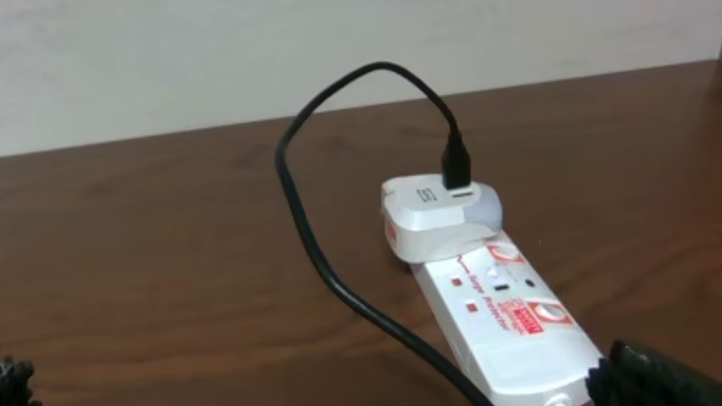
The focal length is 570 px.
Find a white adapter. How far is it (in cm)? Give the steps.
Pixel: (440, 222)
Edges: (385, 223), (501, 208)
Apparent size = √((501 − 385)² + (223 − 208)²) = 117 px
True size ≈ 6.9 cm
Depth = focal length × true size / apparent size = 570 × 6.9 / 117 = 33.6 cm
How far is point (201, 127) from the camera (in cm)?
61.3
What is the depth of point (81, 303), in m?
0.38
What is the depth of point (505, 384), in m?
0.27
